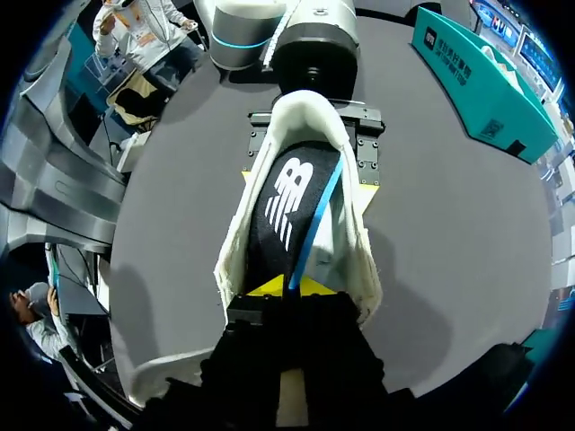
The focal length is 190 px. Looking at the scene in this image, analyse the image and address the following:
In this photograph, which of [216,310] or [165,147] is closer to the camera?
[216,310]

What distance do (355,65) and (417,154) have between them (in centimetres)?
15.8

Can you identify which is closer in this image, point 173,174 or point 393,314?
point 393,314

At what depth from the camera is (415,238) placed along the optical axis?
0.175 m

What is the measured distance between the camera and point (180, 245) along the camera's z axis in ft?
0.694

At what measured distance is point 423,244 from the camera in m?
0.170

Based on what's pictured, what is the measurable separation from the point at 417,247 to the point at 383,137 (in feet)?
0.473

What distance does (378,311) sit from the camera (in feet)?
0.517

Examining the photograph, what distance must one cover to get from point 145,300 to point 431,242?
38.2 cm

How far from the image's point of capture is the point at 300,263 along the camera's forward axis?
10.4 centimetres

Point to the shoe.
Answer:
[354, 260]

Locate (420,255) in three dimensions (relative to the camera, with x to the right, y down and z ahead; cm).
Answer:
(14.0, 5.3, 16.7)

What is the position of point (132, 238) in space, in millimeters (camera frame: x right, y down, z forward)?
(-260, 52, 228)

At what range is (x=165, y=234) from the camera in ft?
0.721

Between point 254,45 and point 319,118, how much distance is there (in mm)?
243

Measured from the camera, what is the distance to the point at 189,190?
23.5 cm

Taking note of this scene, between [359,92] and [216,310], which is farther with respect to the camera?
[359,92]

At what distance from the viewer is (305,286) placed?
99 mm

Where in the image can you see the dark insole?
[287,194]
